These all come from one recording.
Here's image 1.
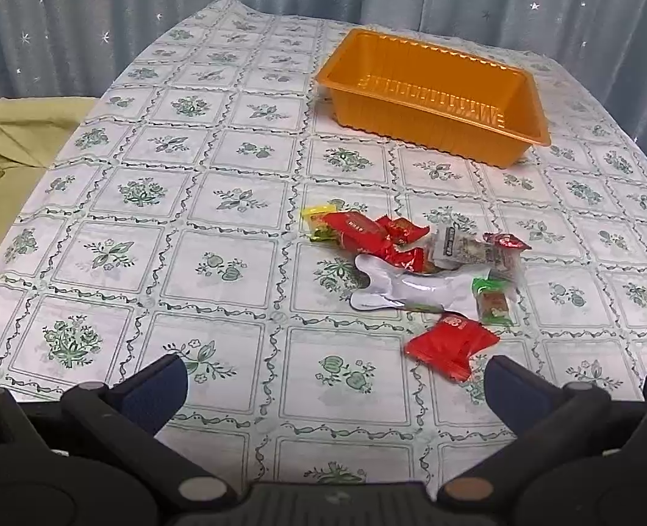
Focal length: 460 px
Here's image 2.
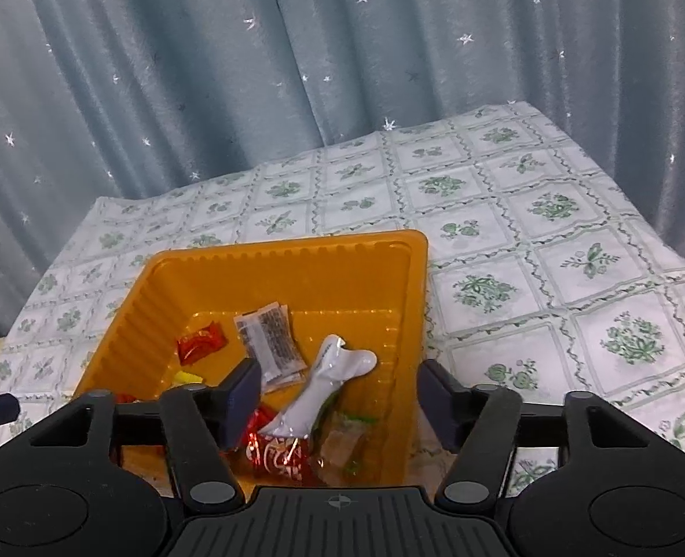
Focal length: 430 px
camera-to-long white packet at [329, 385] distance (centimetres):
30.5
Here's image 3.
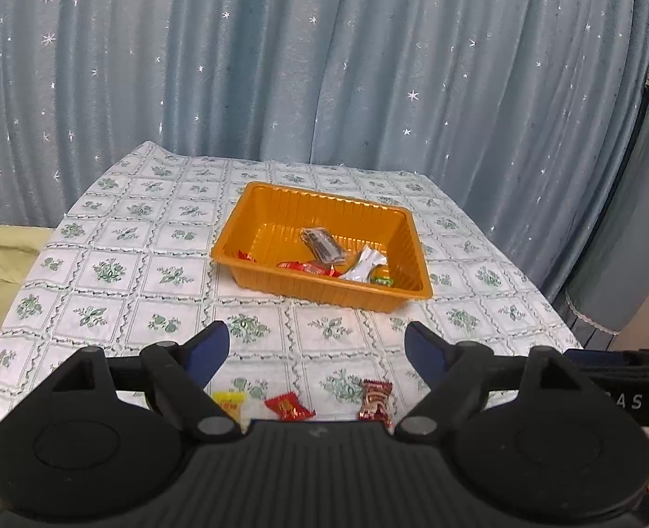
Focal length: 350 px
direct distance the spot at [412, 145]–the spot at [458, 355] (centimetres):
89.6
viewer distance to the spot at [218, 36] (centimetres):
65.6
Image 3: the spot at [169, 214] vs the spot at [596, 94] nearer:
spot at [169, 214]
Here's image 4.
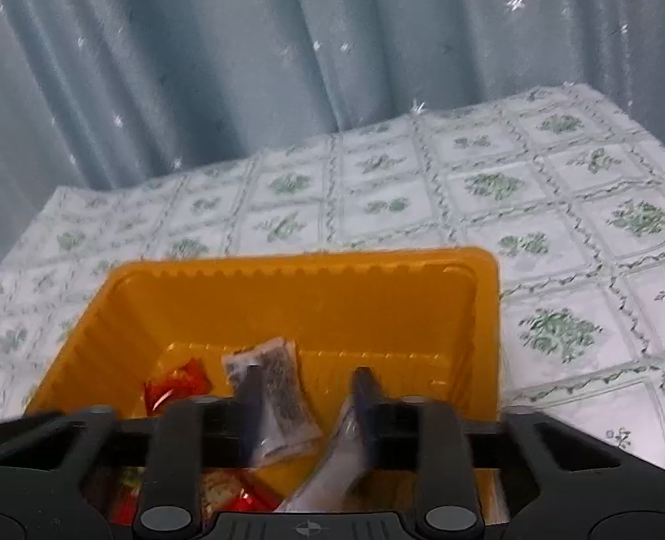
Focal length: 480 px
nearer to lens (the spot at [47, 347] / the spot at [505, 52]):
spot at [47, 347]
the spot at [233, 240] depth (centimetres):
45.9
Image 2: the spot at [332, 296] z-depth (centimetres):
37.4
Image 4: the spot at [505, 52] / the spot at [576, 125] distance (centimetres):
15.5
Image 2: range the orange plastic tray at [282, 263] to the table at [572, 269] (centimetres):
25.2
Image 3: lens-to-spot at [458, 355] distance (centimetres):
9.7
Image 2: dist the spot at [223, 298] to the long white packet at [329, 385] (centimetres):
16.0
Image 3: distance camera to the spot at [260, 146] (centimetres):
84.6
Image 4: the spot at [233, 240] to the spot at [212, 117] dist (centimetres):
27.9
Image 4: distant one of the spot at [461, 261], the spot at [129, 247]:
spot at [129, 247]
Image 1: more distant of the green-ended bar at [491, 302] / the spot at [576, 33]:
spot at [576, 33]
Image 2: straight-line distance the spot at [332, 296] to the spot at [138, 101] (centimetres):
52.4
